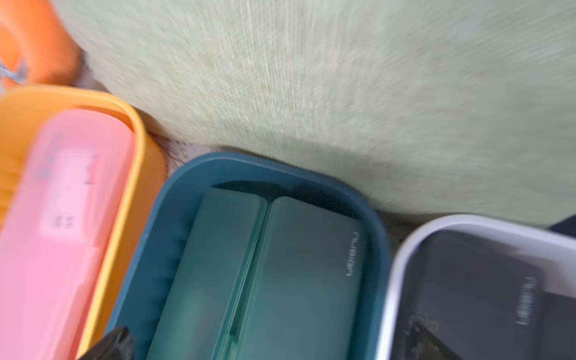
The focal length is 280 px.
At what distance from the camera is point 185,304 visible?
195 mm

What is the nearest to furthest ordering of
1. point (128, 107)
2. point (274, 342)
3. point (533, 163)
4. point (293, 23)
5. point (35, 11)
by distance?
1. point (293, 23)
2. point (533, 163)
3. point (274, 342)
4. point (128, 107)
5. point (35, 11)

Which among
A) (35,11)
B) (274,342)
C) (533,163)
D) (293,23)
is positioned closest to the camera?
(293,23)

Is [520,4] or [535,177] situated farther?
[535,177]

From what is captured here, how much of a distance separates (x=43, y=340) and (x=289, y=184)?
8.00 inches

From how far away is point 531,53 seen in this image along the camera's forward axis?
0.312 feet

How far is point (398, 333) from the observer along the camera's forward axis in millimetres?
182

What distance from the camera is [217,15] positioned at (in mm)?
113

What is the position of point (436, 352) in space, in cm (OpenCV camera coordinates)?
(4.3, 4.7, 8.5)

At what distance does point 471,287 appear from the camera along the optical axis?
187 millimetres

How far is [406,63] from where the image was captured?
106 mm

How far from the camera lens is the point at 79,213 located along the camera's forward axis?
20.5 centimetres

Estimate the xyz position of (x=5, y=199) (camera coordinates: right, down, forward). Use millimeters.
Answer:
(-274, 18, 253)

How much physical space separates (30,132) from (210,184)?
19.5 centimetres

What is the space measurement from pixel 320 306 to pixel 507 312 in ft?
0.372

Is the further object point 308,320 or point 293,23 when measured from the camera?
point 308,320

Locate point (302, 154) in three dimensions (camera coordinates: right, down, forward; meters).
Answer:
(0.008, -0.015, 0.177)

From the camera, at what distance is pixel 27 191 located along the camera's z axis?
0.210m

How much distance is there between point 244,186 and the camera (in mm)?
228

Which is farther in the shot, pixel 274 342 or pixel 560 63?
pixel 274 342

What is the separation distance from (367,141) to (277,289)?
0.107 metres

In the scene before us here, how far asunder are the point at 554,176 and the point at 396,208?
80mm

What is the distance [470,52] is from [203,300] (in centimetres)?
19.3
